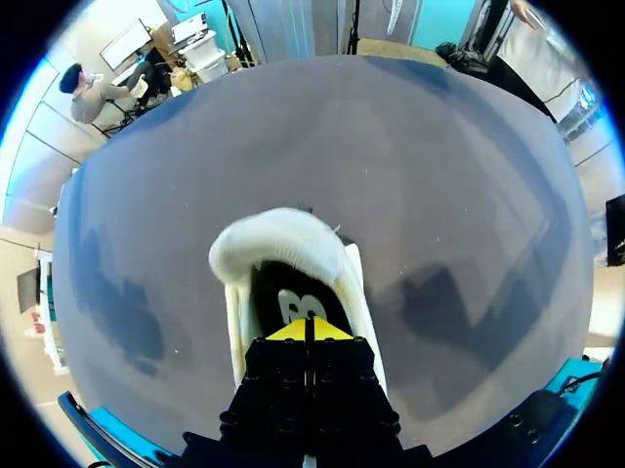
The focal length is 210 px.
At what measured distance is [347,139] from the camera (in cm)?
19.8

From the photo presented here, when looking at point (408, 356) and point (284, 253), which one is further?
point (408, 356)

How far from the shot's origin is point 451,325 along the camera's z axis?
0.513 ft

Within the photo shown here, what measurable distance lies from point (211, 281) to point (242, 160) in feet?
0.427

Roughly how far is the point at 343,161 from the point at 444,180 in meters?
0.113

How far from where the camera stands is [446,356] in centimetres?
15.0

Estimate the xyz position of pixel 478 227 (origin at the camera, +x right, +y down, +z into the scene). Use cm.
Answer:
(18.2, -1.2, 17.0)

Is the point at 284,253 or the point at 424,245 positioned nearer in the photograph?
the point at 284,253

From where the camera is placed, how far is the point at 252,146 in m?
0.206

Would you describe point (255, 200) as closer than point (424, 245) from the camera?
No

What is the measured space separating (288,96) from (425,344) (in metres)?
0.320

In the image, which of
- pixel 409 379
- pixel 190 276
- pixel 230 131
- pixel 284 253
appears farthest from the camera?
pixel 230 131

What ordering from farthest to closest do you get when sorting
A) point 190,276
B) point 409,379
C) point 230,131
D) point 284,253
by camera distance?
1. point 230,131
2. point 190,276
3. point 409,379
4. point 284,253

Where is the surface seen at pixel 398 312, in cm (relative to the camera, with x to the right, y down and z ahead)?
(7.9, 6.6, 16.5)

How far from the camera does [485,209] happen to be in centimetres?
17.3

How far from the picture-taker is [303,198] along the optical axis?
0.190 meters

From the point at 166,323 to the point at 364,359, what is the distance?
22.1cm

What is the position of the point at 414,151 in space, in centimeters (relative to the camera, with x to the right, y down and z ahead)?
(11.3, -9.5, 19.0)

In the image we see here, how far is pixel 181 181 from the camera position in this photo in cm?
20.7

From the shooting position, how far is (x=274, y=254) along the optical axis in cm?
6.5

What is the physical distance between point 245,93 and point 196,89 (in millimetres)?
116

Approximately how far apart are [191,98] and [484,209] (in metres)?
0.443

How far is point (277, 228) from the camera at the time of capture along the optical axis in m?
0.063
